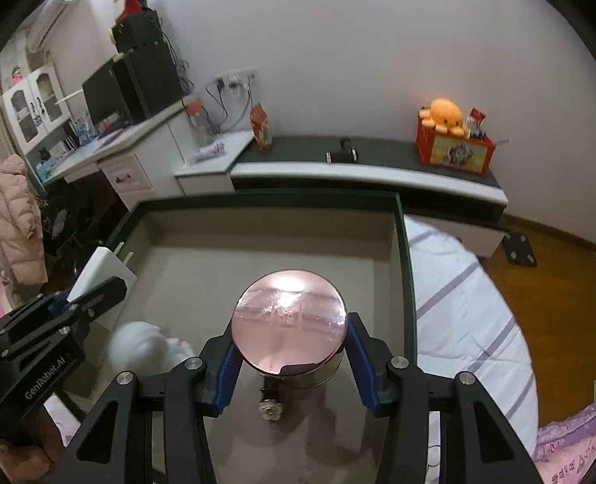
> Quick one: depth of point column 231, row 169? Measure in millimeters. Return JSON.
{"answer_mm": 993}
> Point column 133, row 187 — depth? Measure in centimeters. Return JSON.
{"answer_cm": 90.4}
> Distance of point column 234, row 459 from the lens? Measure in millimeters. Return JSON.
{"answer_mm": 110}
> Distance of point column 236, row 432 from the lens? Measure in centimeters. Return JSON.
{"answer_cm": 12.4}
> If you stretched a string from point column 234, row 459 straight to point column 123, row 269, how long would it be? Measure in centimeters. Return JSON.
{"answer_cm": 16.1}
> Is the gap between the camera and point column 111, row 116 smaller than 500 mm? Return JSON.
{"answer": false}
